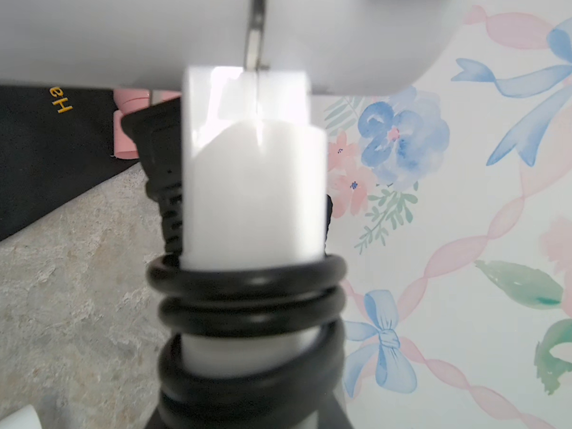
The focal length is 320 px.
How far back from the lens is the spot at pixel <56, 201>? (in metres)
About 0.247m

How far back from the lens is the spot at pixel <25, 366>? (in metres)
About 0.217m

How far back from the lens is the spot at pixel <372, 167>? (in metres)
About 0.540m

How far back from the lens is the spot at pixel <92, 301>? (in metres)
About 0.260m

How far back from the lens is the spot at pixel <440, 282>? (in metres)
About 0.472m

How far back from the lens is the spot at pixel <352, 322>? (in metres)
About 0.538m

